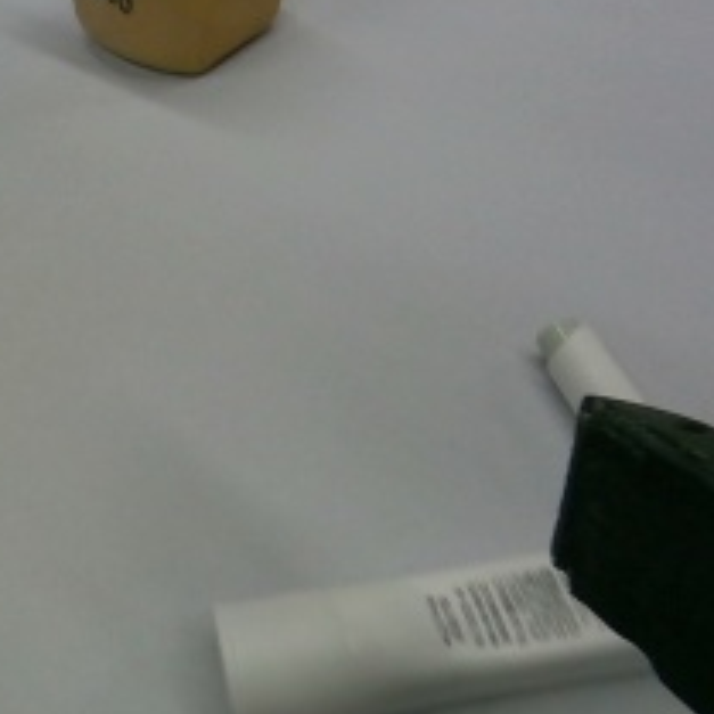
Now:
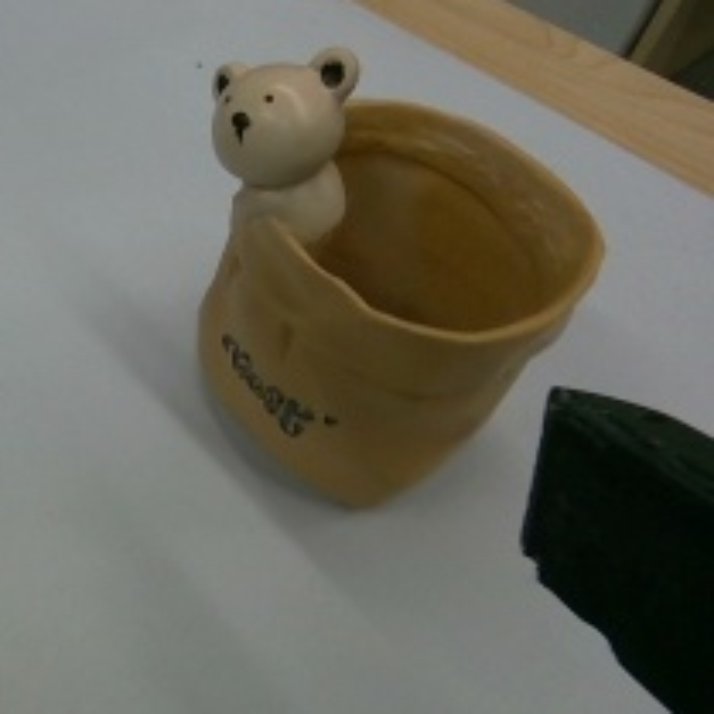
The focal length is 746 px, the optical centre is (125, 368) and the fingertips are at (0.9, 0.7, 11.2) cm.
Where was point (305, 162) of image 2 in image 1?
out of view
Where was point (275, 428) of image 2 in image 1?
[118, 15]
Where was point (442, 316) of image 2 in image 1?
out of view
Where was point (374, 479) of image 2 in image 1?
[202, 32]
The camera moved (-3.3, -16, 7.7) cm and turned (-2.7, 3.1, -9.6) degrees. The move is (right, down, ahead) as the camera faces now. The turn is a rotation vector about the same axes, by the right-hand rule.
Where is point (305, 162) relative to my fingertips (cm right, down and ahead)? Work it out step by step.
Same point in image 1: out of view, so can't triangulate
Depth ≈ 15.2 cm
Right of the camera = (x - centre x) × depth / focal length = (305 - 125) × 15.2 / 746 = 3.7 cm
Down from the camera = (y - centre y) × depth / focal length = (162 - 368) × 15.2 / 746 = -4.2 cm
Offset = (right, down, depth) - fingertips = (3.7, -4.2, 15.2) - (0.9, 0.7, 11.2) = (2.8, -4.9, 4.0) cm
Is that point where the fingertips would close? no
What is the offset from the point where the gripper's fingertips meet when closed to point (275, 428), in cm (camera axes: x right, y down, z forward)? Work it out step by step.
Same point in image 1: (118, 15)
Lens distortion: small
Corrected for the turn = (118, 15) rotated by (2.7, -3.1, 9.6) degrees = (141, -28)
Disparity in y = -28 - 428 = -456 px
Pixels from centre = -28 - 368 = -396 px
Depth = (focal length × move down - pixels from centre × move ahead) / disparity = (746 × (-16) - (-396) × 7.7) / (-456) = (-11936 - (-3049.2)) / (-456) = -8886.8 / (-456) = 19.5 cm
Right of the camera = (x - centre x) × depth / focal length = (275 - 125) × 19.5 / 746 = 3.9 cm
Down from the camera = (y - centre y) × depth / focal length = (428 - 368) × 19.5 / 746 = 1.6 cm
Offset = (right, down, depth) - fingertips = (3.9, 1.6, 19.5) - (0.9, 0.7, 11.2) = (3.0, 0.9, 8.3) cm
Is that point where the fingertips would close? no
